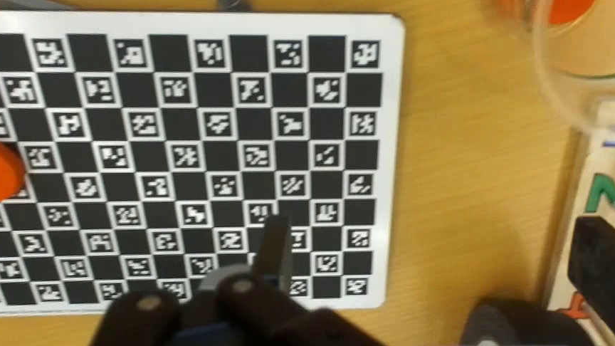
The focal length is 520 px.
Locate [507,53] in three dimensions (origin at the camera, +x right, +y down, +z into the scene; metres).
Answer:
(0.113, -0.068, 0.289)

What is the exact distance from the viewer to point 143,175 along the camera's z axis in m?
0.31

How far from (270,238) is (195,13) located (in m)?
0.17

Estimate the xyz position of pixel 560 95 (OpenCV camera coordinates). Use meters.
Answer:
(0.149, -0.046, 0.300)

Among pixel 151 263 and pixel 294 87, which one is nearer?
pixel 294 87

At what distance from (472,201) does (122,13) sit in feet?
0.76

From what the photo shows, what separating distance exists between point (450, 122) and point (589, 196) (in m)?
0.10

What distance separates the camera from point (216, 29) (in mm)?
264

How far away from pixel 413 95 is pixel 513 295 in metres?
0.17

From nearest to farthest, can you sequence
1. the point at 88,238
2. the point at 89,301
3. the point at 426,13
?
the point at 426,13, the point at 88,238, the point at 89,301

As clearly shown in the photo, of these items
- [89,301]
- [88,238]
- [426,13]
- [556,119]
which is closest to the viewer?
[426,13]

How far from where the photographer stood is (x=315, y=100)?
0.28 m

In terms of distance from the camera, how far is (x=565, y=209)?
1.080ft

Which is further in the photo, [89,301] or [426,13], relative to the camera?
[89,301]

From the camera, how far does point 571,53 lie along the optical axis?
0.29m

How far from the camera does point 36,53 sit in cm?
27.1

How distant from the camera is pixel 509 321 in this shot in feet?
1.03

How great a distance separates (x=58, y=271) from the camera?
34.3cm

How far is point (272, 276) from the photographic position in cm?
12.5

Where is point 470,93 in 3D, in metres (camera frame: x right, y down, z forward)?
(0.095, -0.046, 0.299)

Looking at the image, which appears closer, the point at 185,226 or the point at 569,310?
the point at 185,226

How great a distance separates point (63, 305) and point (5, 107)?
0.14m

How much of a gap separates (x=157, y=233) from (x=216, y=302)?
226 mm
